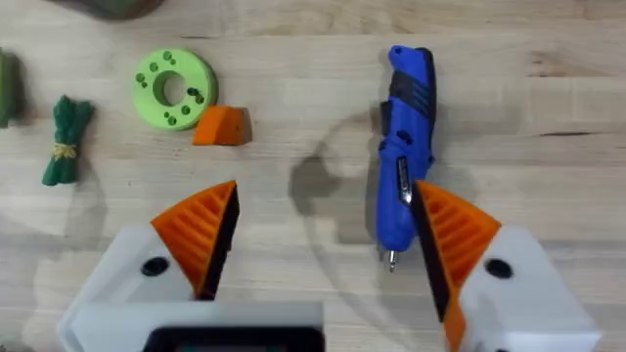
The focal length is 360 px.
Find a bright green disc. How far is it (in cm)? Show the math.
Location: (168, 63)
Endpoints: (133, 89), (216, 89)
Apparent size = 216 - 133 = 83 px
Physical size ≈ 8.9 cm
Distance from the camera = focal length · physical size / apparent size = 360 · 8.9 / 83 = 38.6 cm
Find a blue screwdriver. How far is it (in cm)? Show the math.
Location: (409, 107)
Endpoints: (401, 252), (411, 48)
Apparent size = √((411 - 401)² + (252 - 48)²) = 204 px
Physical size ≈ 19.9 cm
Distance from the camera = focal length · physical size / apparent size = 360 · 19.9 / 204 = 35.1 cm
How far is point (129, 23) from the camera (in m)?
0.401
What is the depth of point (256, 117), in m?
0.396
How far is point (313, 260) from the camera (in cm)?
40.2
